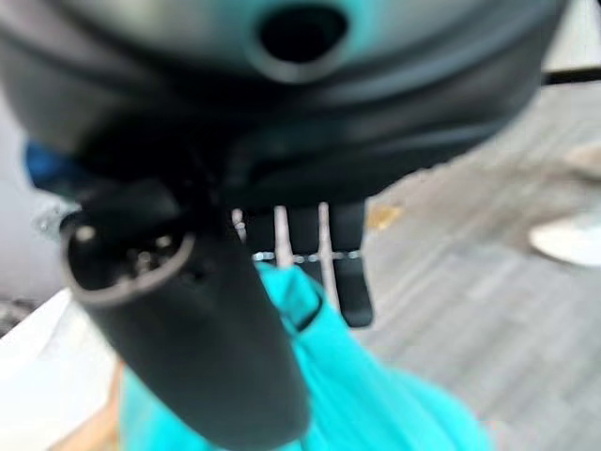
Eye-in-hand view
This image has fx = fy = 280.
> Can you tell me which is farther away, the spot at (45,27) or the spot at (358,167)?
The spot at (358,167)
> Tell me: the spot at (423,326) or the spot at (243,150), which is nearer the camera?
The spot at (243,150)
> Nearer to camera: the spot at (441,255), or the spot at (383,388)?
The spot at (383,388)
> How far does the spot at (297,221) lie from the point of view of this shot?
6 in
